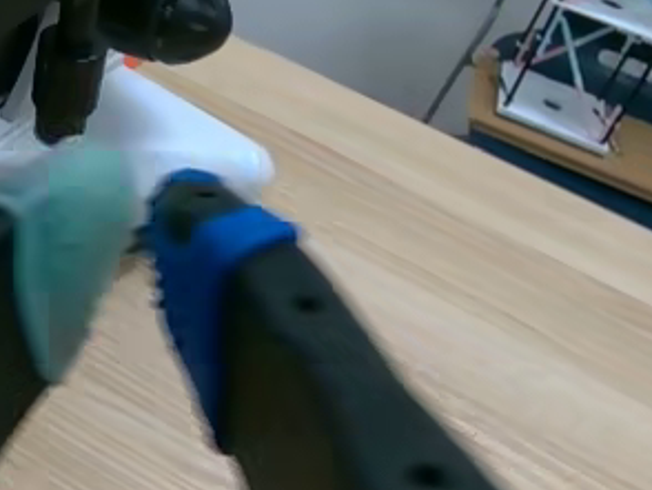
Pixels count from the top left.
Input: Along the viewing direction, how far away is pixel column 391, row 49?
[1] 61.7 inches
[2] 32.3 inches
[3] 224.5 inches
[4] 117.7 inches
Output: [1] 61.7 inches
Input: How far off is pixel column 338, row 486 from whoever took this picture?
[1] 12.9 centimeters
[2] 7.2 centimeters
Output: [2] 7.2 centimeters
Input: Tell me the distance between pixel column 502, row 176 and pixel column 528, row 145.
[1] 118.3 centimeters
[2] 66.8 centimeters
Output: [2] 66.8 centimeters
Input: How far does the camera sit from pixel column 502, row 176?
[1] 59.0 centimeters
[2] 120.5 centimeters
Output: [1] 59.0 centimeters
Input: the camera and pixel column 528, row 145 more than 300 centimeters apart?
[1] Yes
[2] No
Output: [2] No
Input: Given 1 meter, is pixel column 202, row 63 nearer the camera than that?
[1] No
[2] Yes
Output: [2] Yes
